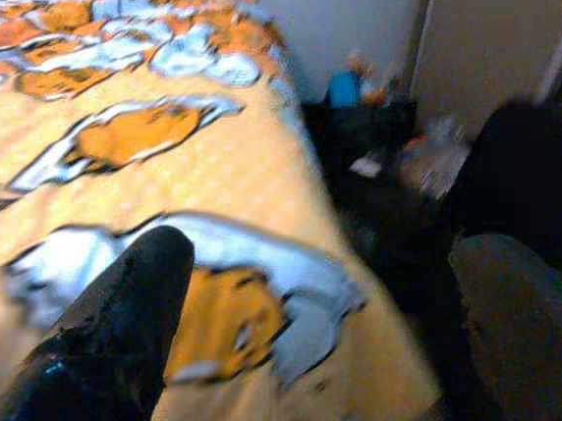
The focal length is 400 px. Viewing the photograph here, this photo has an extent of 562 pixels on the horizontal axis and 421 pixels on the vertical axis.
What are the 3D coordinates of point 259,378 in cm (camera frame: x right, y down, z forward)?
(-1.9, 14.8, 35.0)

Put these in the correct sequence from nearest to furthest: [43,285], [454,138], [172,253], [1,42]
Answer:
[172,253]
[43,285]
[1,42]
[454,138]

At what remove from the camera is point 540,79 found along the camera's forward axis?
2.928ft

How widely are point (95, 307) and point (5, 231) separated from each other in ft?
1.116

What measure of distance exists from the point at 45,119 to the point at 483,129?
26.26 inches

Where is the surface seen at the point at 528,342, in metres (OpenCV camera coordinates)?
(0.045, 0.024, 0.071)

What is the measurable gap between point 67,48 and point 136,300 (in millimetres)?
815

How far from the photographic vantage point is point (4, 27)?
80.1 cm

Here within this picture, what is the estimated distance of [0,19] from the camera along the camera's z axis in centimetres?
92.8

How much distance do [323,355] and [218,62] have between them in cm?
47.8

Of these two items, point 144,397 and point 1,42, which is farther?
point 1,42

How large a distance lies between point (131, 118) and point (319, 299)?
1.002 feet

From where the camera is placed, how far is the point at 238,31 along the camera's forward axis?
0.818 m

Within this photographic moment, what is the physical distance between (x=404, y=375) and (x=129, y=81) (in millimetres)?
527

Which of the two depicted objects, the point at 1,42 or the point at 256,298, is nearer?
the point at 256,298

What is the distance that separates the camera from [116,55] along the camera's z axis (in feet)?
2.242

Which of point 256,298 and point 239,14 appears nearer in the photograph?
point 256,298

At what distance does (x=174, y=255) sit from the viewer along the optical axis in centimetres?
9.2

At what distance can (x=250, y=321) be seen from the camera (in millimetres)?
333

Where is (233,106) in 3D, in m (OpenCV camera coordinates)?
(-0.059, -0.129, 0.500)

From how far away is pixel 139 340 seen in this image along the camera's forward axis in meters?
0.069

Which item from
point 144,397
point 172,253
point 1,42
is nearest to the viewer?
point 144,397

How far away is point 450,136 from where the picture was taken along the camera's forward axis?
1.003 metres
